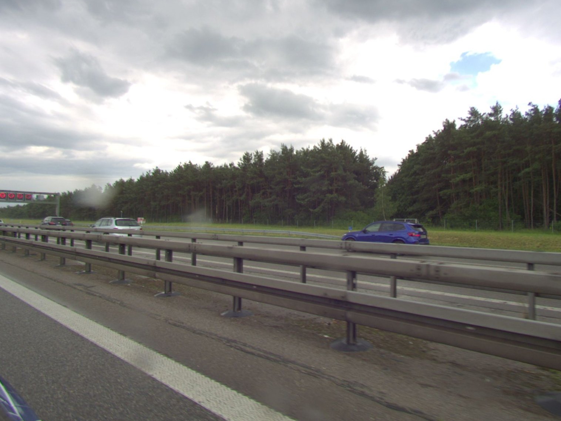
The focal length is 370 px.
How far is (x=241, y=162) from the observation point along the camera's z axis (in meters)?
75.9

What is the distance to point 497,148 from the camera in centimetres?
4084

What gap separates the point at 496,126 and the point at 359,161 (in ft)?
98.0

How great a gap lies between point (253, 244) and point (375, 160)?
6475 cm

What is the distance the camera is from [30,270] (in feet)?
34.4

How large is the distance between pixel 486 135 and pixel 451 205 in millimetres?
10129

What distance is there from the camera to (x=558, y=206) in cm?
4625

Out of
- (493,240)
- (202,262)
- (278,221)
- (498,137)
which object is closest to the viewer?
(493,240)

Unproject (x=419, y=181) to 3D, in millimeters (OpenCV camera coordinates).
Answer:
(20456, -4102, 53242)

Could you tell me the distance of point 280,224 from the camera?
67.5m

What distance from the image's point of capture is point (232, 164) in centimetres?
7650

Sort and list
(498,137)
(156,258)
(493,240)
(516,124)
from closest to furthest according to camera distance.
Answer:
(493,240) → (156,258) → (516,124) → (498,137)

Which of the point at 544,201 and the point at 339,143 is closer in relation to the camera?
the point at 544,201

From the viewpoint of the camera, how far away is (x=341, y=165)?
2376 inches

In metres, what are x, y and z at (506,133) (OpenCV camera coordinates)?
(25.03, -8.28, 39.69)

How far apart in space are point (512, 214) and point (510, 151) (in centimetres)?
758

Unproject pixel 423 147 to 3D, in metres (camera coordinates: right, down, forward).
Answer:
(22.92, -9.70, 57.81)

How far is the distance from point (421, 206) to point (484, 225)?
35.4 ft

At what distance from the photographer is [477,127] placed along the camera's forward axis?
46029 mm

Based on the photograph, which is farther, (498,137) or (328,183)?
(328,183)

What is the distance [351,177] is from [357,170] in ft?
18.2

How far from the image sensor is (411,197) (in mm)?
59436

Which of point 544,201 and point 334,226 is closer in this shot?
point 544,201
